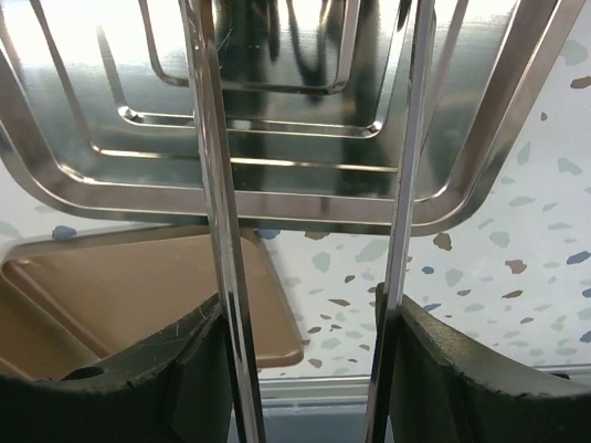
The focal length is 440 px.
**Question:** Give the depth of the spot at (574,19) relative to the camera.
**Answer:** 172 millimeters

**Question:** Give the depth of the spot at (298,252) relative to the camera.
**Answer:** 294 millimeters

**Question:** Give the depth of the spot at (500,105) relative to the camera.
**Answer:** 203 millimeters

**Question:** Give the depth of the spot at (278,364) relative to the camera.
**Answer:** 403 millimeters

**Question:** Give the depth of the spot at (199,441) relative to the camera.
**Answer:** 89 millimeters

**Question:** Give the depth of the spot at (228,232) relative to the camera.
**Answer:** 116 millimeters

